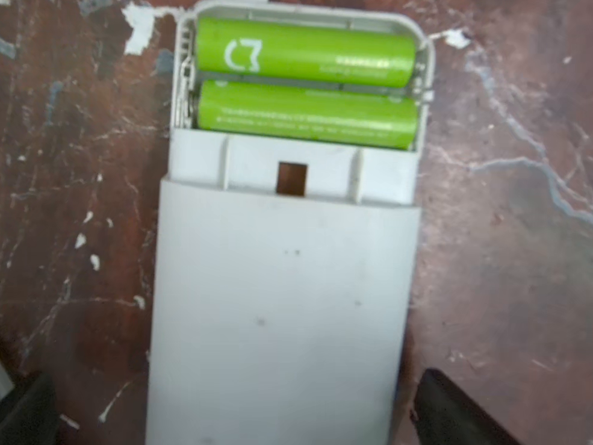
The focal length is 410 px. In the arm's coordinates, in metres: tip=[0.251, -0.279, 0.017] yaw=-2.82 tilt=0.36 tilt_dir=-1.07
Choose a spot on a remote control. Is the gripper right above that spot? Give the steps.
Remote control: pixel (279, 334)
Spot straight below the gripper: (233, 398)
Offset right in the picture ≈ 0.010 m
Offset up in the picture ≈ 0.020 m
Picture right, in the arm's axes = (cos(yaw), sin(yaw)) = (cos(-2.82), sin(-2.82)) = (-0.949, -0.316)
Picture up, in the arm's axes = (-sin(yaw), cos(yaw)) = (0.316, -0.949)
Move = offset right * picture right + offset up * picture up = 0.010 * (-0.949, -0.316) + 0.020 * (0.316, -0.949) = (-0.003, -0.022) m
Goal = tip + move = (0.251, -0.279) + (-0.003, -0.022) = (0.248, -0.301) m
Length of the move = sqrt((-0.003)^2 + (-0.022)^2) = 0.022 m
Lined up (within 0.02 m)? 0.022 >= 0.02, so no
